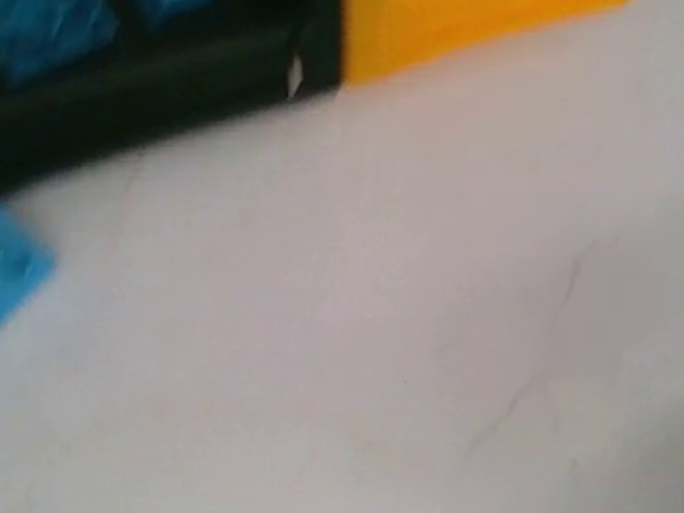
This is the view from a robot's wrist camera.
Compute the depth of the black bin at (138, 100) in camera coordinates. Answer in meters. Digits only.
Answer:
0.208
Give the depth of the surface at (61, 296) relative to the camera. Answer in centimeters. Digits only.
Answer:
23.5
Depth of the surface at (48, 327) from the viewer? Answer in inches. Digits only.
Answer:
9.2
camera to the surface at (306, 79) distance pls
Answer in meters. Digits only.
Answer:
0.228
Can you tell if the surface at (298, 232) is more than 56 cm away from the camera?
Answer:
no
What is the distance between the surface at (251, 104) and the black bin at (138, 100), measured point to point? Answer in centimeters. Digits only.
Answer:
3.3
